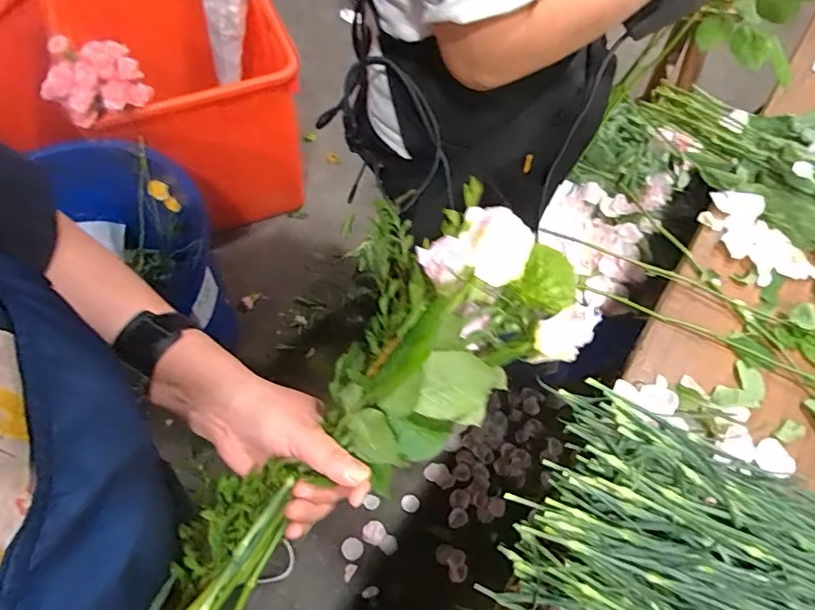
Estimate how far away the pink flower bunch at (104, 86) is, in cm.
105.2
